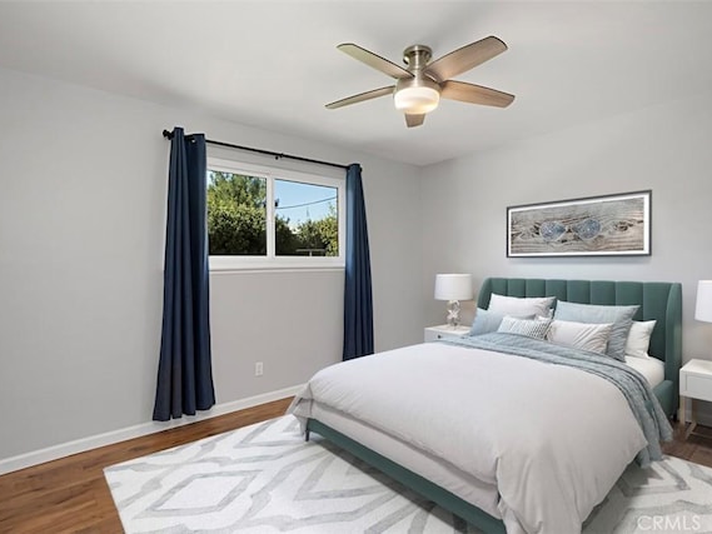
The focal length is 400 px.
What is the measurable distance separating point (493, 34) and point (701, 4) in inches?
38.4

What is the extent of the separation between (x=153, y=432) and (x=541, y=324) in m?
3.19

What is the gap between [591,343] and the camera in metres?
3.02

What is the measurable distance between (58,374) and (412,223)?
3907mm

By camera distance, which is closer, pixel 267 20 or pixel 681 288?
pixel 267 20

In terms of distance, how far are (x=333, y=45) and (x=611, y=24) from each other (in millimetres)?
1515

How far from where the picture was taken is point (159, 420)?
304cm

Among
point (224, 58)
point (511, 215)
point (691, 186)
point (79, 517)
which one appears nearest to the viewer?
point (79, 517)

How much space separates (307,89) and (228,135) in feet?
3.23

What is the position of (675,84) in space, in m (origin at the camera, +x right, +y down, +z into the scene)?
(2.29, -1.31, 2.97)

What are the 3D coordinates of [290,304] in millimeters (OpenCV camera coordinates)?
(-648, 372, 3965)

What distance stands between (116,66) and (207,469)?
2.65m

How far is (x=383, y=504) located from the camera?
7.04 ft

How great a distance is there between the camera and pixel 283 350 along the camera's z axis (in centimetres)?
391

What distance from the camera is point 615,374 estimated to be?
2.48m

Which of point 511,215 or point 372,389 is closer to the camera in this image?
point 372,389

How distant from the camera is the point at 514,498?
161 cm

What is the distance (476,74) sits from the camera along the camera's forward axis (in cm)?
277

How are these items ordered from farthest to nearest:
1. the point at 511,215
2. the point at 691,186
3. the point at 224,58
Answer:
the point at 511,215 > the point at 691,186 > the point at 224,58

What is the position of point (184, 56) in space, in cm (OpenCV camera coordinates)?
(-106, -130, 245)

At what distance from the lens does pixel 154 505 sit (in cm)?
213

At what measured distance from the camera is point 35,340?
8.56 ft

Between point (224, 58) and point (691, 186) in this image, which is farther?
point (691, 186)
